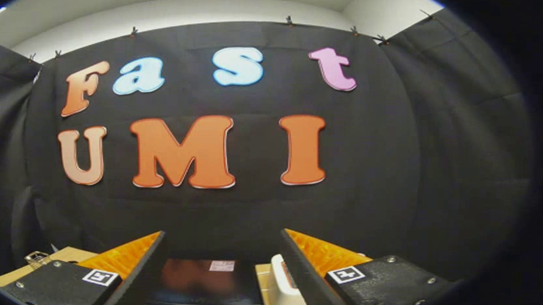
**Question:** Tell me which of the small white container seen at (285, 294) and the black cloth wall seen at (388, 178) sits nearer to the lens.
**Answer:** small white container

